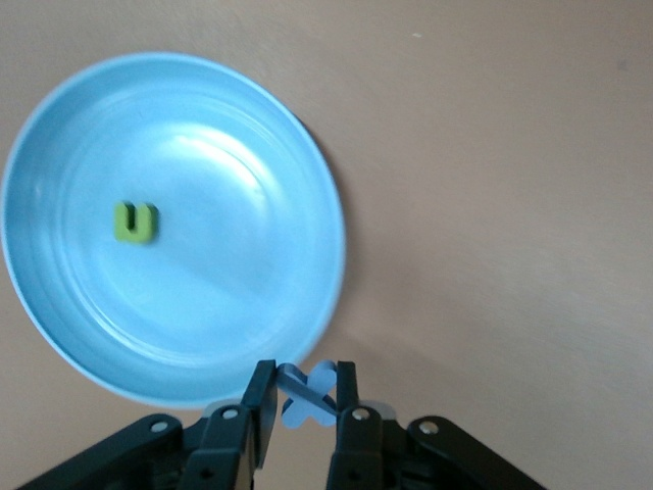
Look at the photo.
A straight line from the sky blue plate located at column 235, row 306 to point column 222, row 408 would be 0.127 m long.
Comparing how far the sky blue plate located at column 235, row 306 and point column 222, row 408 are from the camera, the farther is the sky blue plate located at column 235, row 306.
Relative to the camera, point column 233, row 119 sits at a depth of 0.222 m.
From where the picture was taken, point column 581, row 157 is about 0.220 m away.
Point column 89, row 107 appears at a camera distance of 0.223 m.
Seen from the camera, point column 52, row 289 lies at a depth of 0.243 m.
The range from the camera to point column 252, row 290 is 0.241 m.
